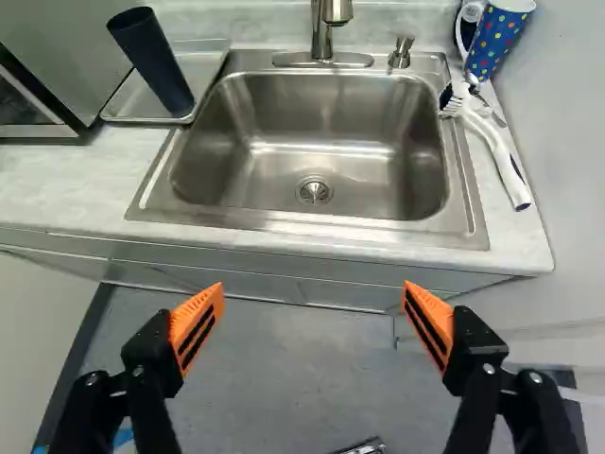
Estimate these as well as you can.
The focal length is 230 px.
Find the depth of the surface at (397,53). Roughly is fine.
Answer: 539 millimeters
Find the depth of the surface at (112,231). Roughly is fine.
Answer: 406 millimeters
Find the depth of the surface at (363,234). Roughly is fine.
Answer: 376 millimeters
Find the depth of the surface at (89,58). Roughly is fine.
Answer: 460 millimeters
